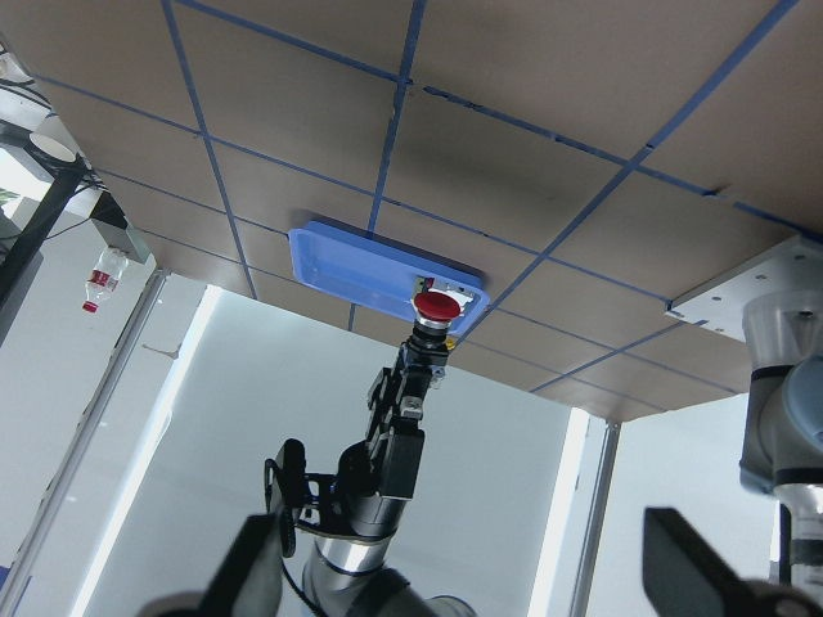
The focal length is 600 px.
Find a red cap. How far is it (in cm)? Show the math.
Position in the image: (439, 307)
Edge pixels: (414, 304), (460, 309)
Span in pixels = √((460 - 414)² + (309 - 304)²) = 46 px
True span ≈ 4.4 cm
Distance from the camera = focal length · true span / span in pixels = 600 · 4.4 / 46 = 57.4 cm
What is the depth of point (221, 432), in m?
2.51
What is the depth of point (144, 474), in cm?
243.3
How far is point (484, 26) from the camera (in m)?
0.49
